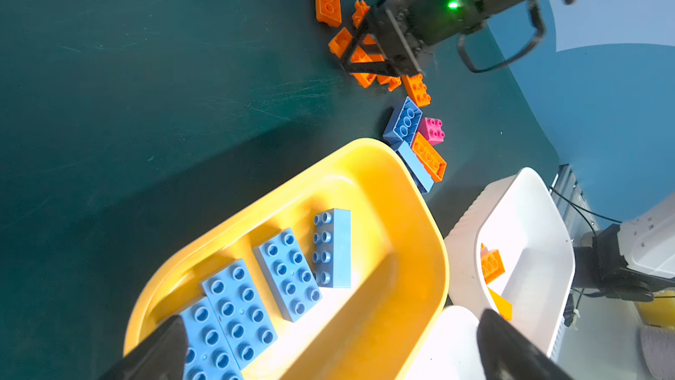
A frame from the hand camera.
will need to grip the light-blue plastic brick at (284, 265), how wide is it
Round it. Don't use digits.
Three centimetres
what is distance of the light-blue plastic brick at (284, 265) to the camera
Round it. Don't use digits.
Twenty-three centimetres
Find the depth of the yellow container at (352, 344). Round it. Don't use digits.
Twenty-seven centimetres
